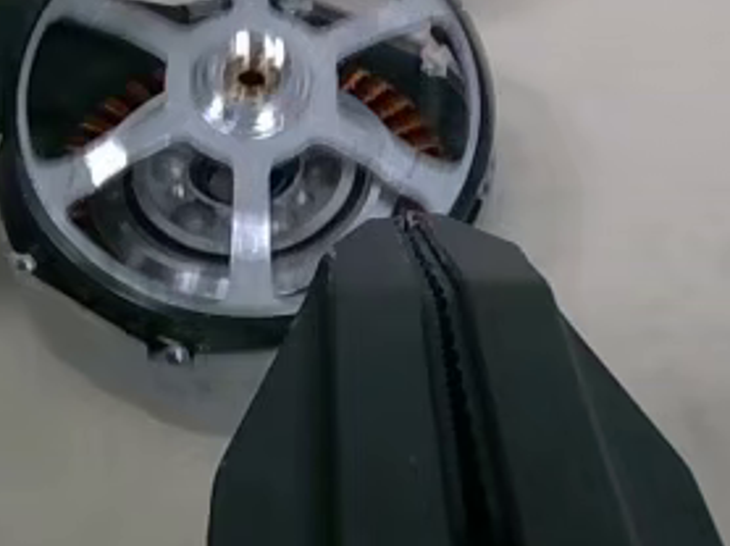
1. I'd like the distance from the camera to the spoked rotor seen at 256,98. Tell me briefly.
About 16.5 centimetres.
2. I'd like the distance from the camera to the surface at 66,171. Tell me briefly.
About 15.9 centimetres.
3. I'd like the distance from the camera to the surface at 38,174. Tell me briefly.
About 15.9 centimetres.
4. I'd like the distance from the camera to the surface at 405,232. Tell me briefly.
About 9.2 centimetres.
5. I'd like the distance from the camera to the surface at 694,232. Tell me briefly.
About 22.1 centimetres.
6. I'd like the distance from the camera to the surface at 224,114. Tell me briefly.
About 16.4 centimetres.
